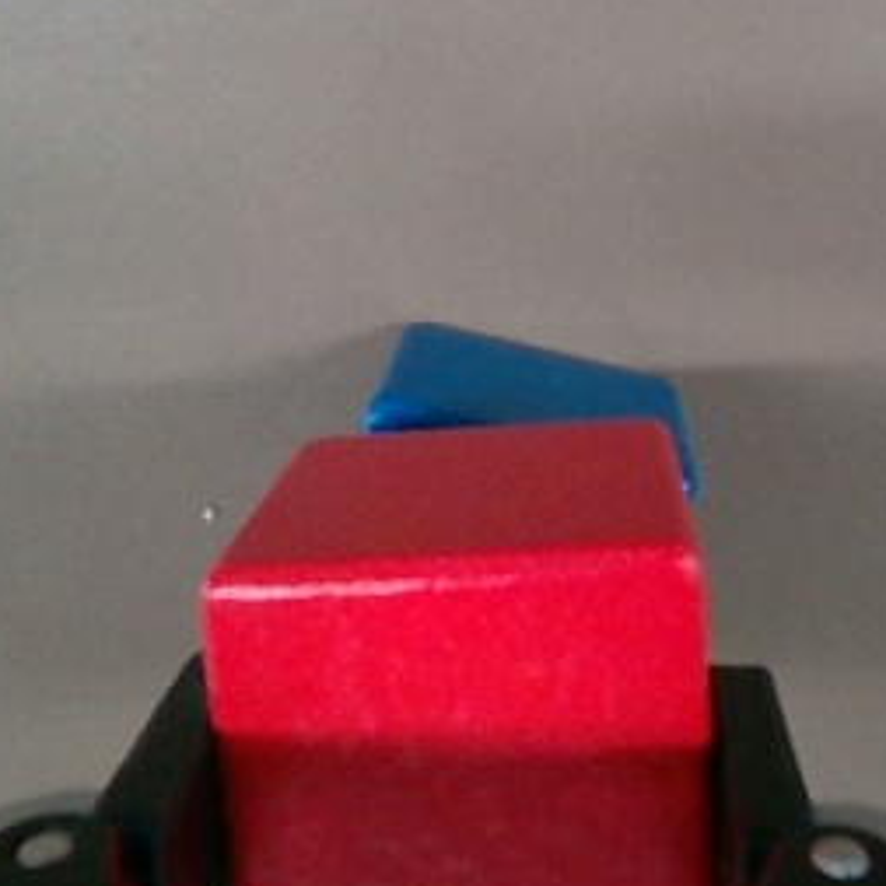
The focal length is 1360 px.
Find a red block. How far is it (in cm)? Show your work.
Location: (464, 625)
Endpoints: (213, 723), (709, 695)
Size in pixels = √((709 − 213)² + (723 − 695)²) = 497 px
Physical size ≈ 5.0 cm
Distance = focal length × physical size ÷ size in pixels = 1360 × 5.0 ÷ 497 = 13.7 cm
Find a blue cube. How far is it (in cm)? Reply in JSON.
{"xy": [534, 390], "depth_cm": 22.5}
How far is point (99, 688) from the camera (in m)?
0.255
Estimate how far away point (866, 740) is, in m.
0.256
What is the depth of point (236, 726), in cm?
13.6
